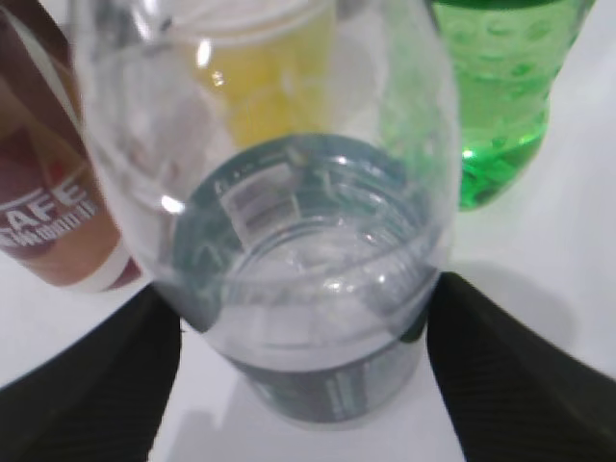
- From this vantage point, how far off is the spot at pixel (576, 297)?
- 16.1 centimetres
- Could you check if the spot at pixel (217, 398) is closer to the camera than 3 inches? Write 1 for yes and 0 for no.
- 0
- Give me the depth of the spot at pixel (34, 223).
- 14.4 centimetres
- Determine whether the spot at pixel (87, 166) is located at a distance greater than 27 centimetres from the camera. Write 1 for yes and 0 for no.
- 0
